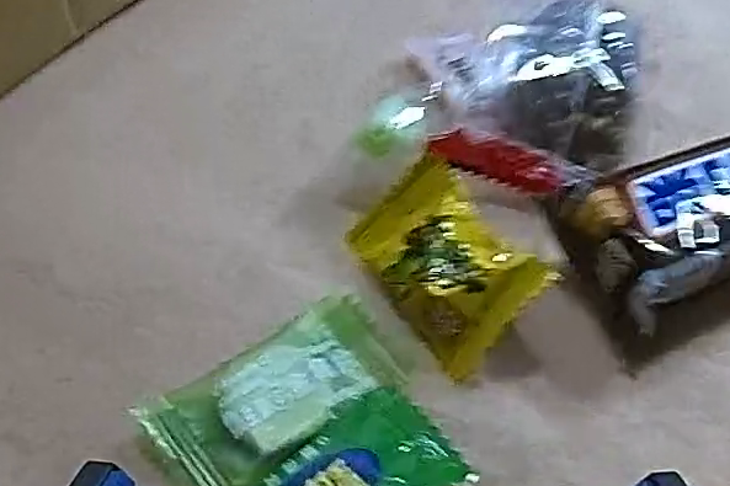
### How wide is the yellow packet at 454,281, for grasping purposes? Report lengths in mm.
Approximately 26 mm.

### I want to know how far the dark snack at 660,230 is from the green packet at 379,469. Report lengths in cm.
Approximately 7.1 cm.

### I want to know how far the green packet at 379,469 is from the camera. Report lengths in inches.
Approximately 4.9 in.

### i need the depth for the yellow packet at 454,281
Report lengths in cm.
Approximately 14.7 cm.

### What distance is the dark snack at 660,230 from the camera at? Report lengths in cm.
Approximately 14.2 cm.

